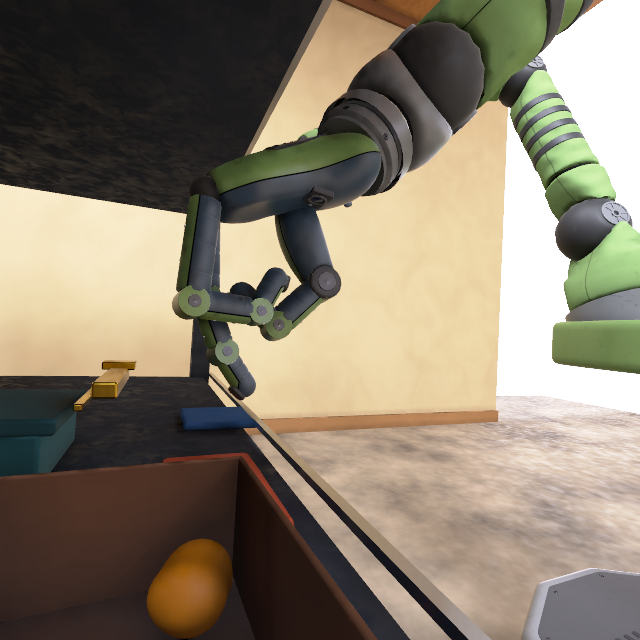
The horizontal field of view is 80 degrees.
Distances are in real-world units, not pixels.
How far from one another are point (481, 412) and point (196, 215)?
3674 millimetres

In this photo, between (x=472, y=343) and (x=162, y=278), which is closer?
(x=162, y=278)

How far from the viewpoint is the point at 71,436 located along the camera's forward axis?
1.454ft

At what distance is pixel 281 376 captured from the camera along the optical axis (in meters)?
2.739

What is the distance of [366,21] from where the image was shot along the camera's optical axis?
3031 mm

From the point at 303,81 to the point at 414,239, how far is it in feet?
4.820

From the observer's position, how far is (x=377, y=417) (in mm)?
3009

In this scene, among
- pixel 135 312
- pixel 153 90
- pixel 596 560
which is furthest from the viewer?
pixel 135 312

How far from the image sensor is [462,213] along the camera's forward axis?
3397 millimetres

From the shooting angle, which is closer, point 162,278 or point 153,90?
point 153,90

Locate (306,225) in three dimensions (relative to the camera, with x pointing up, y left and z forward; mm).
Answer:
(59, 8, 240)

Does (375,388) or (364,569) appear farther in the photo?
(375,388)

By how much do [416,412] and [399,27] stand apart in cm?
319.2

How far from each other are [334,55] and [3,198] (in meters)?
2.440

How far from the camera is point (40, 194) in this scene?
86.26 inches

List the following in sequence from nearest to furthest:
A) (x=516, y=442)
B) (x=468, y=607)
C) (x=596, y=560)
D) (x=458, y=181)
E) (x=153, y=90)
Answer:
(x=153, y=90) < (x=468, y=607) < (x=596, y=560) < (x=516, y=442) < (x=458, y=181)

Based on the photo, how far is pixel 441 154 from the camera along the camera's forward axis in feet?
10.861

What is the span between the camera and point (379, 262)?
10.044 ft

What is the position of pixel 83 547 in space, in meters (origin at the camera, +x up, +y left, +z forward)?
(-0.111, 0.116, 0.186)

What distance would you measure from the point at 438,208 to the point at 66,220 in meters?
2.749

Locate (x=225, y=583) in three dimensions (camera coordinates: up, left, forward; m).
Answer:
(-0.119, 0.043, 0.173)

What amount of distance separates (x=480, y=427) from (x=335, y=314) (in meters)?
1.599

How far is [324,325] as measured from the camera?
287.2 cm
